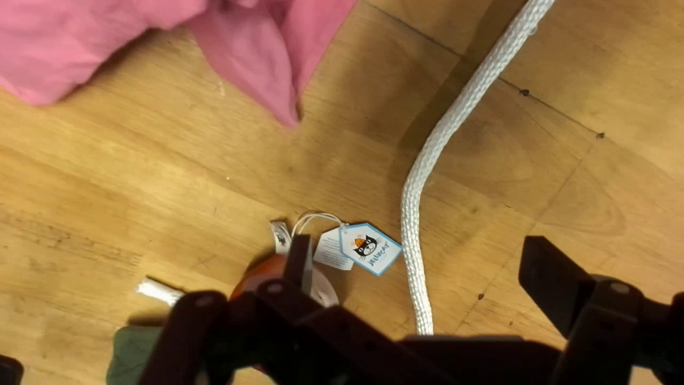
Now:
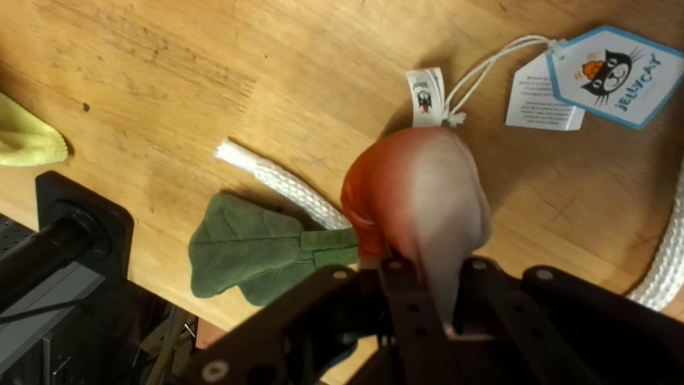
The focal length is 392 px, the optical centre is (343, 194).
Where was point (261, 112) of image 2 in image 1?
[147, 274]
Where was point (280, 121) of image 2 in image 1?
[162, 279]
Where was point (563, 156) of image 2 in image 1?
[346, 285]
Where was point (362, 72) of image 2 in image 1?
[219, 247]
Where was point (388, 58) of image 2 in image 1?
[235, 239]
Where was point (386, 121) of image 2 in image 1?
[238, 274]
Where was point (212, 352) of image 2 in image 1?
on the gripper
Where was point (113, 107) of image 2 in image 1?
[13, 280]
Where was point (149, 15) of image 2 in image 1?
[55, 218]
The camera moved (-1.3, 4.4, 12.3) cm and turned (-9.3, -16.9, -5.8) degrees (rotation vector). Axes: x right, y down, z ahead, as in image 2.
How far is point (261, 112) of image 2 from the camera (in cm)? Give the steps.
Match in image 1: (147, 274)
Lens distortion: small
Corrected for the turn = (147, 274) rotated by (9.3, 16.9, 5.8) degrees = (275, 192)
Disparity in y = 192 - 112 = 80 px
Pixels from centre = 192 - 194 = -2 px
Depth = (focal length * move down - pixels from centre * move ahead) / disparity = (392 * 4.4 - (-2) * 12.3) / 80 = (1724.8 - (-24.6)) / 80 = 1749.4 / 80 = 21.9 cm
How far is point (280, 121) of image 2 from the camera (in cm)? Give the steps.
Match in image 1: (162, 279)
Lens distortion: small
Corrected for the turn = (162, 279) rotated by (9.3, 16.9, 5.8) degrees = (287, 198)
Disparity in y = 198 - 121 = 77 px
Pixels from centre = 198 - 194 = 4 px
Depth = (focal length * move down - pixels from centre * move ahead) / disparity = (392 * 4.4 - 4 * 12.3) / 77 = (1724.8 - 49.2) / 77 = 1675.6 / 77 = 21.8 cm
